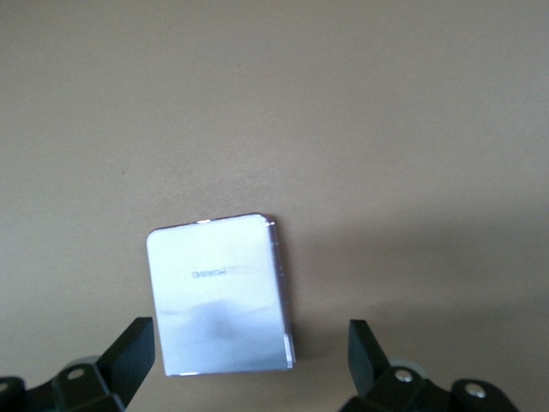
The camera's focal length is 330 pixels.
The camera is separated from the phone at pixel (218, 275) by 7in.
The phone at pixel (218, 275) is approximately 3in in width.
